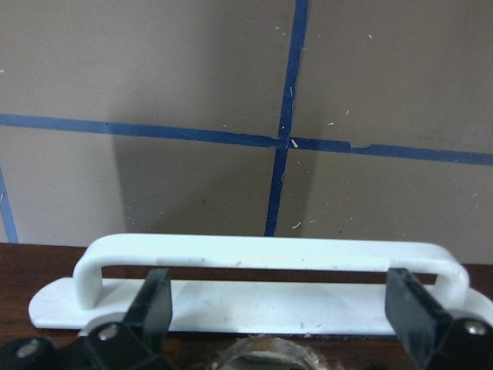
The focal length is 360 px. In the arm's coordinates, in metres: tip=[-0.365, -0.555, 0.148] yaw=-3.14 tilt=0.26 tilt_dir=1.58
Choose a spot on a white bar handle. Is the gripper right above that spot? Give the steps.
White bar handle: pixel (269, 250)
Where the gripper would land: (269, 149)
Gap right in the picture ≈ -0.004 m
Gap up in the picture ≈ 0.019 m, ignoring height (the point only appears below the landing spot because of the viewpoint)
Picture right, in the arm's axes = (cos(yaw), sin(yaw)) = (cos(-3.14), sin(-3.14)) = (-1.000, -0.002)
Picture up, in the arm's axes = (-sin(yaw), cos(yaw)) = (0.002, -1.000)
Move = gap right · picture right + gap up · picture up = -0.004 · (-1.000, -0.002) + 0.019 · (0.002, -1.000) = (0.004, -0.019) m
Target = tip + move = (-0.365, -0.555) + (0.004, -0.019) = (-0.361, -0.574) m
Distance to move = √(0.004² + (-0.019)²) = 0.019 m
Lined up (within 0.02 m)? 0.019 < 0.02, so yes
